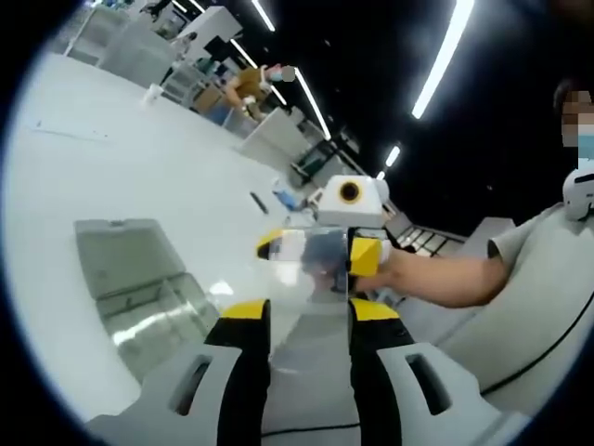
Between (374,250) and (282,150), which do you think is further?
(282,150)

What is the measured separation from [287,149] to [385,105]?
3030 millimetres

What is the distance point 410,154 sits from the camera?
13.073 feet

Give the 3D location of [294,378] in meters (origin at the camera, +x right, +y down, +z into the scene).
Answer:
(-0.019, 0.281, 0.256)

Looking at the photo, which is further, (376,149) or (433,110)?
(376,149)

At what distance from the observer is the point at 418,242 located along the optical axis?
5.267 m

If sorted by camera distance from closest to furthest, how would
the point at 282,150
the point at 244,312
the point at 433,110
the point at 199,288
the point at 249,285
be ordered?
the point at 244,312
the point at 199,288
the point at 249,285
the point at 282,150
the point at 433,110

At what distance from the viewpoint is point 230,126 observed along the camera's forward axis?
1.339 m

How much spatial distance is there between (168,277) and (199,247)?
147 millimetres

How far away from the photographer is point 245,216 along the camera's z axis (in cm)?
61.5

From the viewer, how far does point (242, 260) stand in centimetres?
44.3

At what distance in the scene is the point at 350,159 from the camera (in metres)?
5.532

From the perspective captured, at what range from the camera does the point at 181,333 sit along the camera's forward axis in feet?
0.648

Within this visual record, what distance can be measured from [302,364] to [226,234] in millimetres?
344

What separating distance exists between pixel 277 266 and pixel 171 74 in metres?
2.784

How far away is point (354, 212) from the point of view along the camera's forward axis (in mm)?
222

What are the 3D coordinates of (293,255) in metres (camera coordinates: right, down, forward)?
(-0.007, 0.024, 0.119)
